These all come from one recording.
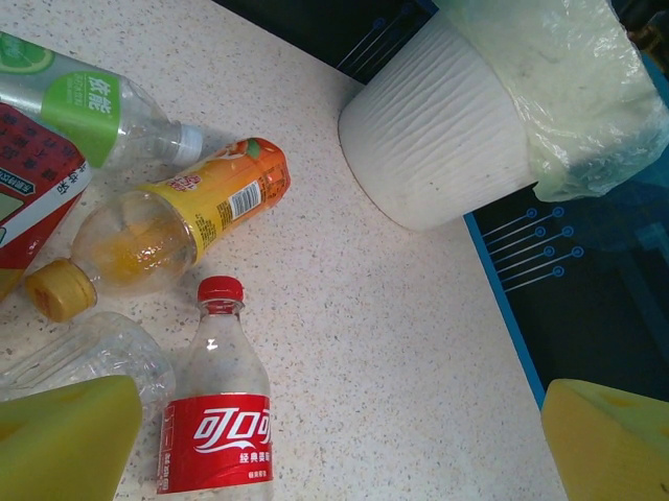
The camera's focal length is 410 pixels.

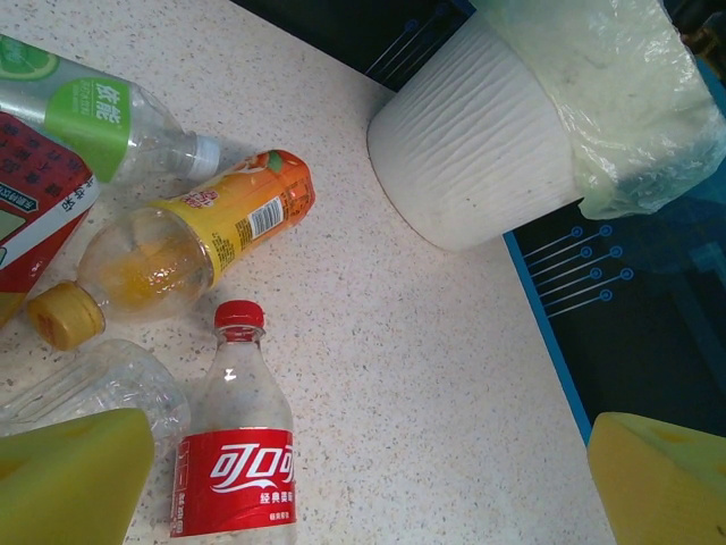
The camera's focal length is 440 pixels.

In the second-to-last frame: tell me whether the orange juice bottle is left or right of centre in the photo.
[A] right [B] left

B

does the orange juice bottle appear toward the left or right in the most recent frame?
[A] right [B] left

B

